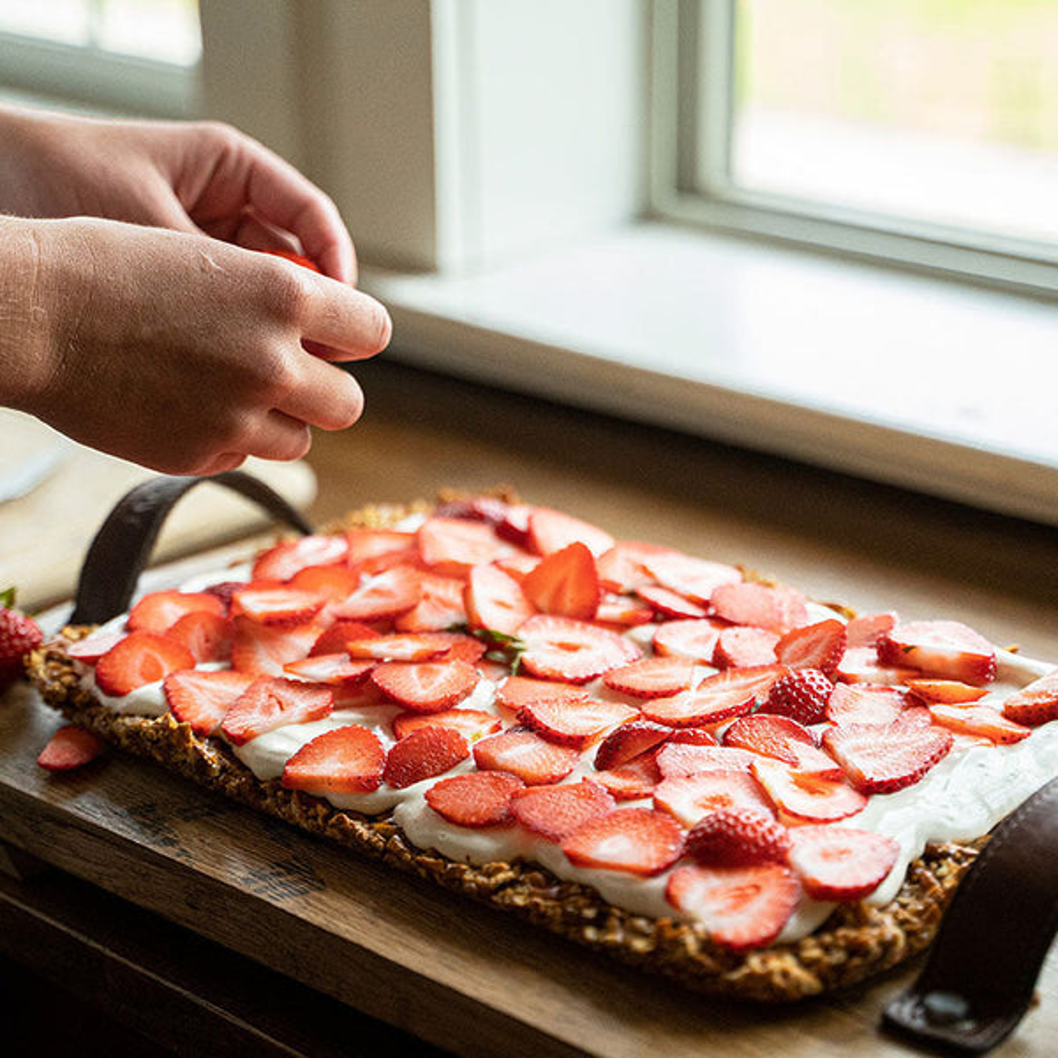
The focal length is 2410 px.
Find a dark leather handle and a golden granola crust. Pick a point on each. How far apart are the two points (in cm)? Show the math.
Dark leather handle: pixel (143, 533), depth ≈ 86.7 cm
Golden granola crust: pixel (535, 886), depth ≈ 71.6 cm
Offset across the image ≈ 17.5 cm
Depth offset = 86.7 − 71.6 = 15.1 cm
Distance = √(offset across the image² + depth offset²) = √(17.5² + 15.1²) = 23.1 cm
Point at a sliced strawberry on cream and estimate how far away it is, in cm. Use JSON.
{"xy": [736, 901], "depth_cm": 68.7}
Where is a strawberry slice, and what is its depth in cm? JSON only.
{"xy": [715, 697], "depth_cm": 77.9}
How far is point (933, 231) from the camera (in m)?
1.195
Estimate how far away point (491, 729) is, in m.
0.774
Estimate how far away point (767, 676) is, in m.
0.791
